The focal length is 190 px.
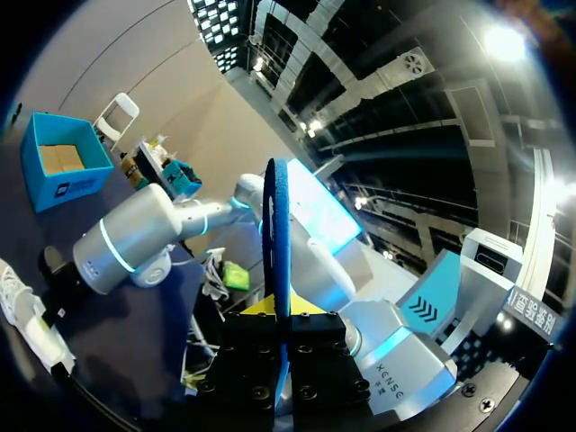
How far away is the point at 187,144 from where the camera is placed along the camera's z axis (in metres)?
2.036

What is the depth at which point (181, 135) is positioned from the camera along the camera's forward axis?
6.574ft

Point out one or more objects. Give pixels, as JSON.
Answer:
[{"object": "insole", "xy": [280, 234]}]

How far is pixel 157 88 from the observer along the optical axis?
58.64 inches

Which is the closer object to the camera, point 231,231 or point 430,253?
point 231,231

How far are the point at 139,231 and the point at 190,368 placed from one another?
1.500 m

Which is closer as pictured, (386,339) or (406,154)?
(386,339)

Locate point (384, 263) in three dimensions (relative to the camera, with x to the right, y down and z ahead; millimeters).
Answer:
(1599, 695, 2755)

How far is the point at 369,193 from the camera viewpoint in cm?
608.7

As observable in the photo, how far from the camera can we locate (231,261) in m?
2.179

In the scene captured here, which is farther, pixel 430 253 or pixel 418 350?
pixel 430 253

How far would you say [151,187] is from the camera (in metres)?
0.229

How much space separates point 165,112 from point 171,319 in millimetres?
2487

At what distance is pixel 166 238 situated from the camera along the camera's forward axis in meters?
0.240

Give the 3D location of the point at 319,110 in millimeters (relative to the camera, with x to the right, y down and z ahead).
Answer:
(1059, -3489, 5243)

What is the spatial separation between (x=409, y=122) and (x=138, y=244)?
473.7cm

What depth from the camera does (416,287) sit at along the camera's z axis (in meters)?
1.657

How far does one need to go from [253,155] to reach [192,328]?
190.4 centimetres
